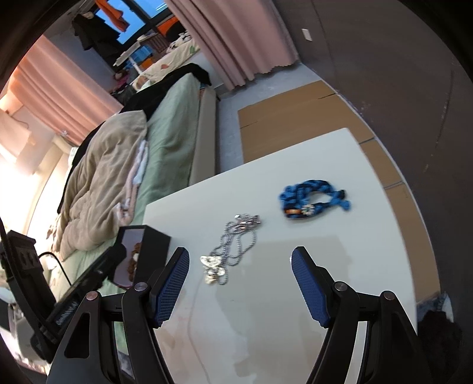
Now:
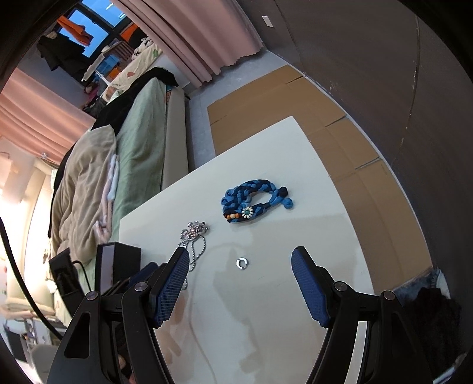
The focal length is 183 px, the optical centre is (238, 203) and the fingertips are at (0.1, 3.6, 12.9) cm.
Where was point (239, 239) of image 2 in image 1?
[293, 236]
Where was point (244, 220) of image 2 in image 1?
[302, 217]
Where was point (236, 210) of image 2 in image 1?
[296, 206]
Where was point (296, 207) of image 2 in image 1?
[353, 210]
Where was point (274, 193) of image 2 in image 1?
[333, 194]
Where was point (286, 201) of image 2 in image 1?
[345, 203]
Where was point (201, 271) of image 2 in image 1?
[247, 266]
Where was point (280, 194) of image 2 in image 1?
[339, 196]
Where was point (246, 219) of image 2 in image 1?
[304, 217]
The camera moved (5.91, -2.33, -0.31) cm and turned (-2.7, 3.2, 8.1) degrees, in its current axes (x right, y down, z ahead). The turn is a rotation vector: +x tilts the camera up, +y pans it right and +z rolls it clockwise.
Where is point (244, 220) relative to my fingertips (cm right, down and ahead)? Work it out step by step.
In image 1: (302, 217)
Lens distortion: too large to triangulate
Depth ≈ 21.4 cm
Right of the camera = (x - centre x) · depth / focal length = (244 - 238) · 21.4 / 183 = 0.7 cm
Down from the camera = (y - centre y) · depth / focal length = (220 - 203) · 21.4 / 183 = 2.0 cm
Offset = (right, down, depth) - fingertips = (0.7, 2.0, 21.4) - (0.1, 3.6, 12.9) = (0.6, -1.6, 8.5) cm
Would closing now pinch that exact spot? no
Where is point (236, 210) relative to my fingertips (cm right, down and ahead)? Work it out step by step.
In image 1: (296, 206)
Lens distortion: small
Corrected for the turn = (296, 206) rotated by (2.7, -3.2, -8.1) degrees = (284, 190)
Shift in x = 284 - 236 = 48 px
Pixels from centre = 284 - 238 = 46 px
Depth = (focal length · move right - pixels from centre · move ahead) / shift = (183 · 5.91 - 46 · (-0.31)) / 48 = (1081.53 - (-14.26)) / 48 = 1095.79 / 48 = 22.8 cm
Right of the camera = (x - centre x) · depth / focal length = (236 - 238) · 22.8 / 183 = -0.2 cm
Down from the camera = (y - centre y) · depth / focal length = (210 - 203) · 22.8 / 183 = 0.9 cm
Offset = (right, down, depth) - fingertips = (-0.2, 0.9, 22.8) - (0.1, 3.6, 12.9) = (-0.3, -2.7, 9.9) cm
Would closing now pinch that exact spot? no
